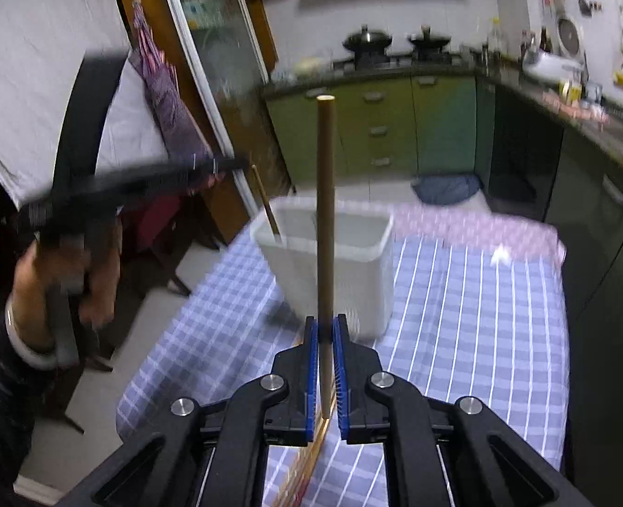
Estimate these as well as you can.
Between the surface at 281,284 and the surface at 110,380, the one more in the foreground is the surface at 281,284.
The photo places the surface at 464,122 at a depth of 1.43m.
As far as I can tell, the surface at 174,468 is 0.04m from the camera.
